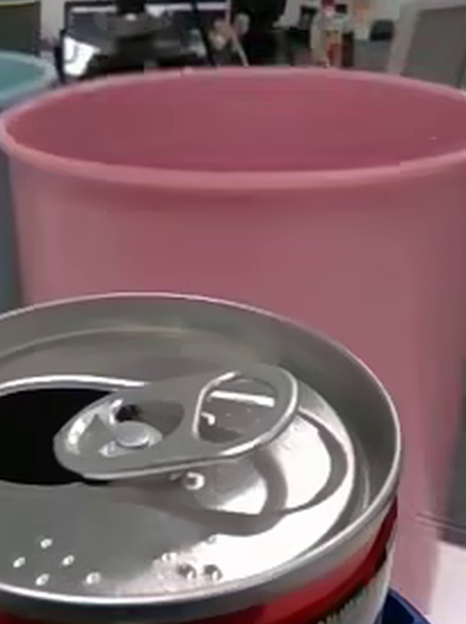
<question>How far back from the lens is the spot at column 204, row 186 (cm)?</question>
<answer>22.6 cm</answer>
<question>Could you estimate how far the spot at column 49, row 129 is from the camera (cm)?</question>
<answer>32.1 cm</answer>
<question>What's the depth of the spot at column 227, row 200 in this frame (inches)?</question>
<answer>8.9 in</answer>
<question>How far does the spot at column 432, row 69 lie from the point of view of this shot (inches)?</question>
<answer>88.7 in</answer>
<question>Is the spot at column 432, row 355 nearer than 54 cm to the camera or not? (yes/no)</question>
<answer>yes</answer>
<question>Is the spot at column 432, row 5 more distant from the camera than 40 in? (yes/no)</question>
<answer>yes</answer>
